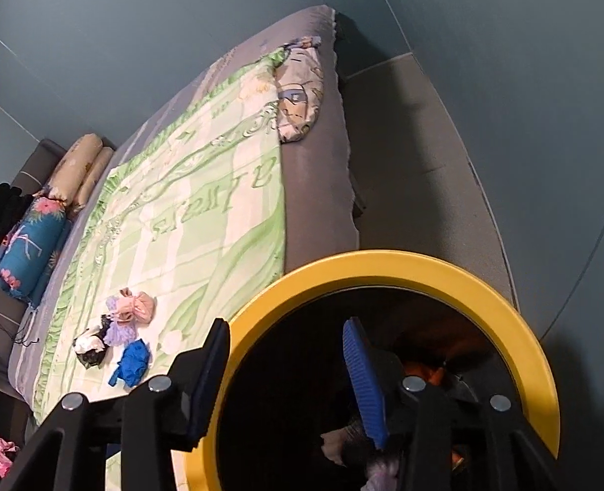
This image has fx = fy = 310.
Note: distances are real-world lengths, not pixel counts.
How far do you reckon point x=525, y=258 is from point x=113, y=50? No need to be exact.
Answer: roughly 213 cm
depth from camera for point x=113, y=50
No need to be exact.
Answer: roughly 130 cm
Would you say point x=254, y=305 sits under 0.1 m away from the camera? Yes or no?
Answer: no
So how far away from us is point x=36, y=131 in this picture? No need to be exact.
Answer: roughly 175 cm
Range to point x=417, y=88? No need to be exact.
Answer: roughly 114 cm
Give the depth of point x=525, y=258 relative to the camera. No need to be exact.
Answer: roughly 45 cm
